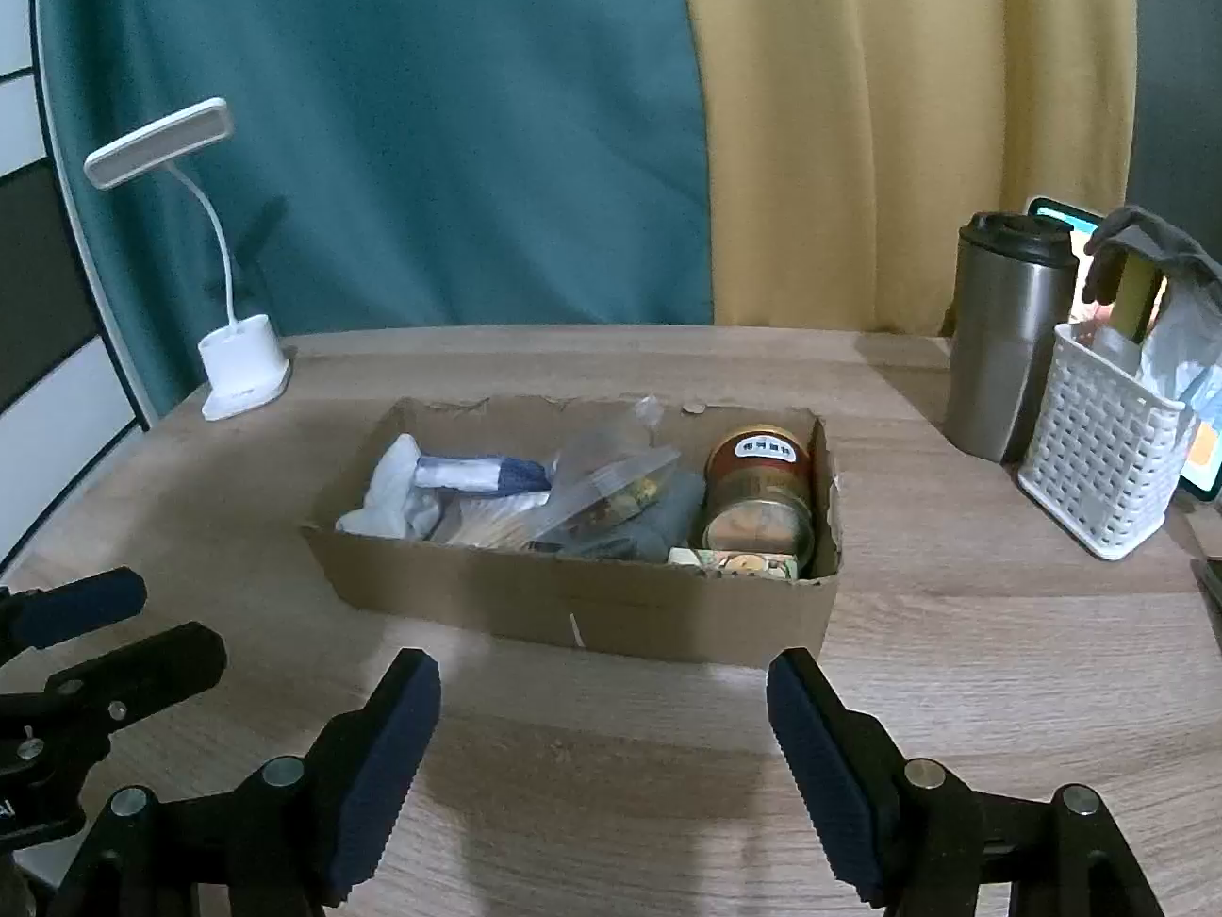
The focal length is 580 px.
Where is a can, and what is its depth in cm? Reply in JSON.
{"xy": [760, 465], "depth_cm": 27.5}
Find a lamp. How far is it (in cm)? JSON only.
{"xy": [246, 367], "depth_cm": 53.1}
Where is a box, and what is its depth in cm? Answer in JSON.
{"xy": [686, 614], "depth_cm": 23.4}
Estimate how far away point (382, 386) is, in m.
0.531
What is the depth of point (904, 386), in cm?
44.0
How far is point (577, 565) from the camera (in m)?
0.227
